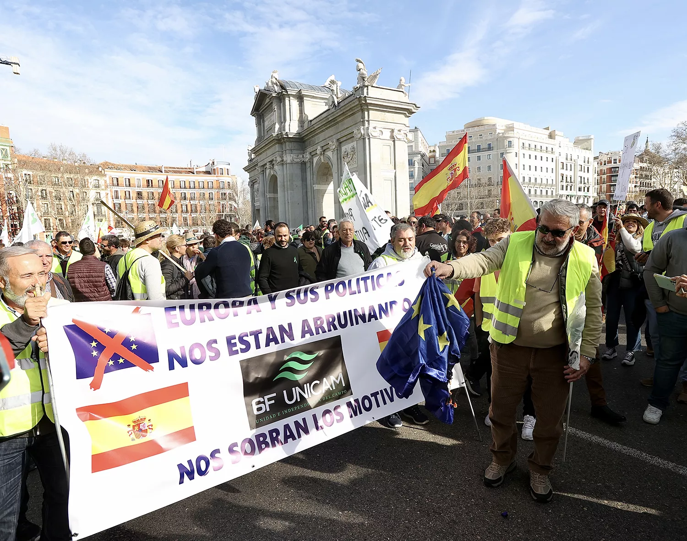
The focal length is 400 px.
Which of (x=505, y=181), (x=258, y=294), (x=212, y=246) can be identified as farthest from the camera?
(x=212, y=246)

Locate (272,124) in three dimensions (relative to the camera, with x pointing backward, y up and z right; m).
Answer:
(-35.19, 12.90, -6.31)

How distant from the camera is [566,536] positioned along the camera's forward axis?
2529 millimetres

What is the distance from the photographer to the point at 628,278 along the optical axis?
5.54 meters

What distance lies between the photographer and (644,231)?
18.0 ft

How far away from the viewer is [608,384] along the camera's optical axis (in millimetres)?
4859

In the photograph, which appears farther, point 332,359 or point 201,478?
point 332,359

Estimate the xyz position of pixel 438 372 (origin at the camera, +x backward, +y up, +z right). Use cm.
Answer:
(-297, -76, 71)

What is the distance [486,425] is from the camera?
400 cm

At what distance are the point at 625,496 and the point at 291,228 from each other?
96.0 ft

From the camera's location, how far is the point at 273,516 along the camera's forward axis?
281cm

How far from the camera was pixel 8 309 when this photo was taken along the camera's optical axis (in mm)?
2193

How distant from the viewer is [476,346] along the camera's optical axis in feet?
14.6

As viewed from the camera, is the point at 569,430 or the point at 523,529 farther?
the point at 569,430

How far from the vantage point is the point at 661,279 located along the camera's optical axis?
3.46 m

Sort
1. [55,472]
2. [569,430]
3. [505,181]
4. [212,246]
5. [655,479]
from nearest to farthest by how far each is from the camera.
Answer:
[55,472] < [655,479] < [569,430] < [505,181] < [212,246]

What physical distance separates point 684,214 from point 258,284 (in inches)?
208

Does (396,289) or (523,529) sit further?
(396,289)

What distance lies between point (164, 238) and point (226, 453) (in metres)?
3.96

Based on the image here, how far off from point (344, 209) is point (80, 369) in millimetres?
5160

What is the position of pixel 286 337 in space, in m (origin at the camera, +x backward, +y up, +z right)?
(-3.12, -0.53, -0.44)

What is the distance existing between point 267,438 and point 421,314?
57.7 inches

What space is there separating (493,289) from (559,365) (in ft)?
3.90
